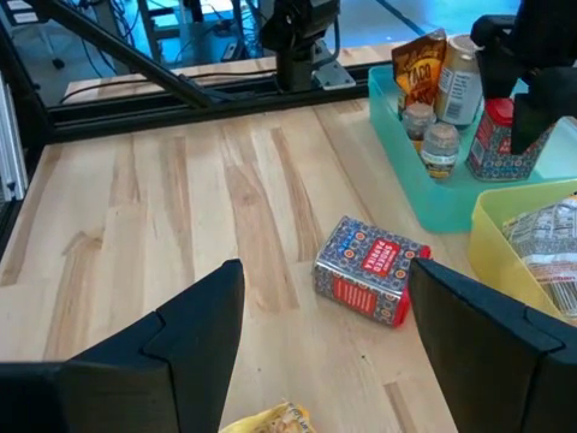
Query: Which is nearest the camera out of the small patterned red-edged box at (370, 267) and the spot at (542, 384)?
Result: I'd say the spot at (542, 384).
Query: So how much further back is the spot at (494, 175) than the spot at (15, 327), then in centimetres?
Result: That's about 9.9 centimetres.
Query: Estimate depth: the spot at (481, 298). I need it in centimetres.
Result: 8.2 centimetres or so.
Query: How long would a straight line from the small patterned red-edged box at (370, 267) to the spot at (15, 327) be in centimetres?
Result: 30.6 centimetres
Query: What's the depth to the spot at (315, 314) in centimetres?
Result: The camera is 33.5 centimetres from the spot at (315, 314).
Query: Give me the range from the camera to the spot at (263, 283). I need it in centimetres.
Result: Approximately 36.1 centimetres.
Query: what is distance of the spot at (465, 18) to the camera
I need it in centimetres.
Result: Roughly 305.3 centimetres.
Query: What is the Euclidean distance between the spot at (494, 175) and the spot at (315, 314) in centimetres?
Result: It comes to 26.8 centimetres.
